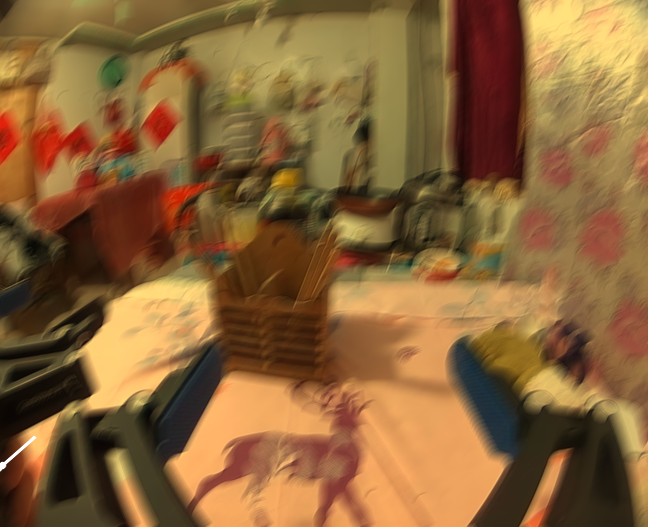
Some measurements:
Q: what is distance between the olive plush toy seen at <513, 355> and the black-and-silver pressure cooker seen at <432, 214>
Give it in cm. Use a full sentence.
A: Between the olive plush toy seen at <513, 355> and the black-and-silver pressure cooker seen at <432, 214>, the distance is 62.6 centimeters.
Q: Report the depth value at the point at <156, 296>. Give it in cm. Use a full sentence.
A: The photo places the point at <156, 296> at a depth of 57.5 centimeters.
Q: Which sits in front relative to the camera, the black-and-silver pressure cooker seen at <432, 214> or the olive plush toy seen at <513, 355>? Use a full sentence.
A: Weighing the black-and-silver pressure cooker seen at <432, 214> against the olive plush toy seen at <513, 355> for camera distance, the nearer is the olive plush toy.
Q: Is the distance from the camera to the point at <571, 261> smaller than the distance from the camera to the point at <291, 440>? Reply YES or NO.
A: NO
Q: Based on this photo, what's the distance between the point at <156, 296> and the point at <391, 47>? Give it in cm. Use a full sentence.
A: The distance separating the point at <156, 296> and the point at <391, 47> is roughly 236.1 centimeters.
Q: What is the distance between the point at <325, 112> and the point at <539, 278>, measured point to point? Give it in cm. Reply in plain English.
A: Straight-line distance, the point at <325, 112> to the point at <539, 278>: 219.1 centimeters.
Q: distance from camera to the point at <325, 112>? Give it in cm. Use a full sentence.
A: The camera sees the point at <325, 112> at a depth of 216.3 centimeters.
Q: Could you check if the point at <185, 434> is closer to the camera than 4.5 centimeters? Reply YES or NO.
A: NO
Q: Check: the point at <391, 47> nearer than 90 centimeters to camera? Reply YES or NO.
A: NO
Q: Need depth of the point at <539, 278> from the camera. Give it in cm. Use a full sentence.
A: The point at <539, 278> lies at roughly 52.2 centimeters from the camera.
